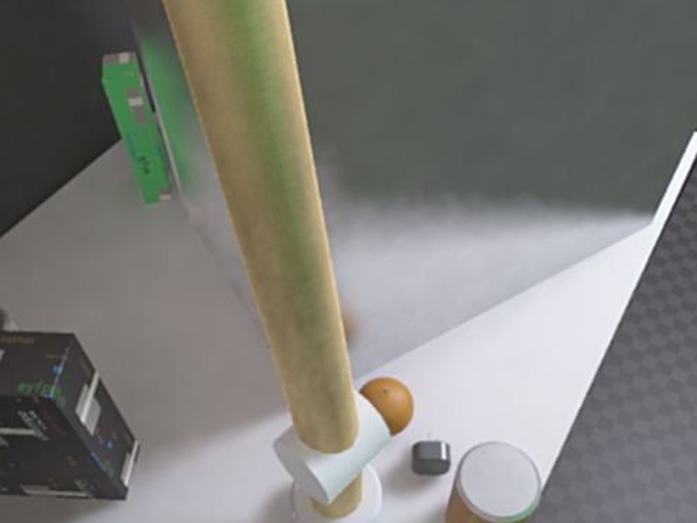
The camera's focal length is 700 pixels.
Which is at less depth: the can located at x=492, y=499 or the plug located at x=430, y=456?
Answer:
The can.
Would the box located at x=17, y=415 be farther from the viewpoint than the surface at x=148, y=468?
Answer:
No.
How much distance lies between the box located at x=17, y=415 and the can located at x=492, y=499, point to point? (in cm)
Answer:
Around 39.7 centimeters.
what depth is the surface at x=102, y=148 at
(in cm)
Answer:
Around 104.9 centimeters.
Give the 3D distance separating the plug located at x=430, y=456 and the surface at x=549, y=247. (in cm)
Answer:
Around 29.2 centimeters.
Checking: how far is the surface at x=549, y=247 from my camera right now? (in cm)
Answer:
Around 81.8 centimeters.
